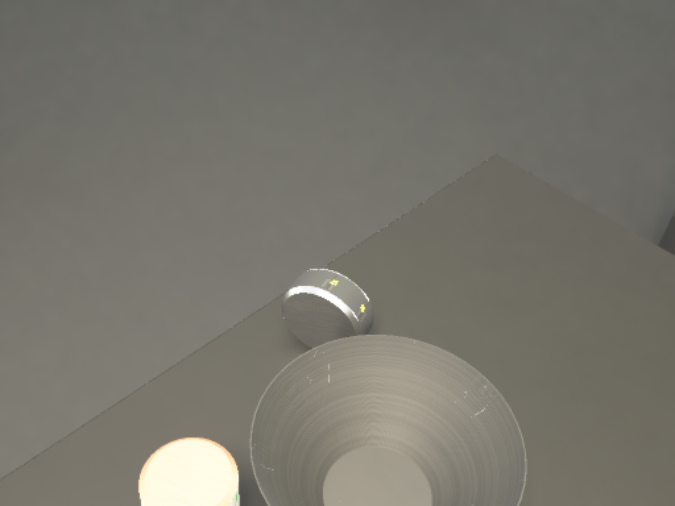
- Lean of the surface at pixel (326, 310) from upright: 0°
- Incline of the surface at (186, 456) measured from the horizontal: 0°
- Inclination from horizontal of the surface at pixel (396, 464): 0°
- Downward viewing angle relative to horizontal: 43°
